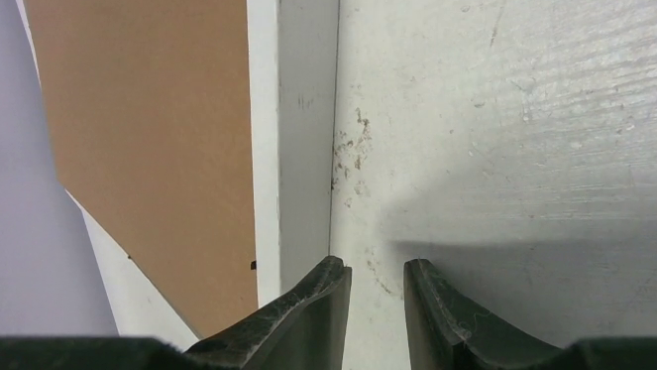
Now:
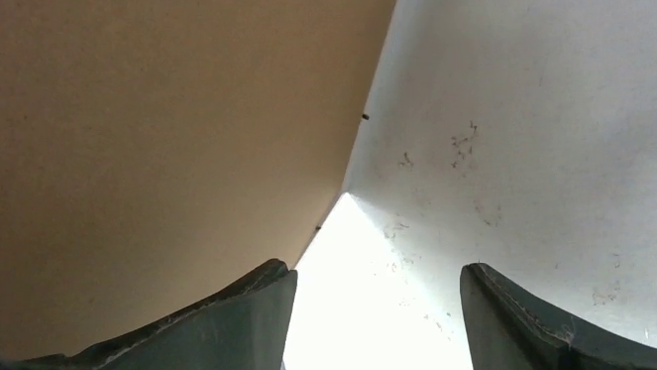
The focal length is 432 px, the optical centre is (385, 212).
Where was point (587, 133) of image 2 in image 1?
[592, 151]
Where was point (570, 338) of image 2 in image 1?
on the gripper
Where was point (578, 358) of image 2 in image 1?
on the gripper
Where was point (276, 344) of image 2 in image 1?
on the gripper
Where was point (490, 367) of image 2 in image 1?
on the gripper
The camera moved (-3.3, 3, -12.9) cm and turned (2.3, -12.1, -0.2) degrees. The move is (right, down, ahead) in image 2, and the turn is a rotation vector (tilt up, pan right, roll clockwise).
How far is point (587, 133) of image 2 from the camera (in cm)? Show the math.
Same point in image 1: (592, 151)
Lens distortion: small
With the camera's turn undone = (592, 151) rotated by (-2.3, 12.1, 0.2) degrees = (718, 162)
Parallax in x = 718 - 587 = 131 px
Pixels from centre = 718 - 385 = 333 px
Depth = (focal length × move right - pixels from centre × move ahead) / parallax = (432 × (-3.3) - 333 × (-12.9)) / 131 = (-1425.6 - (-4295.7)) / 131 = 2870.1 / 131 = 21.9 cm
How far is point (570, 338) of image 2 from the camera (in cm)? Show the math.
Same point in image 1: it moves with the camera, so can't triangulate
Depth ≈ 7.8 cm
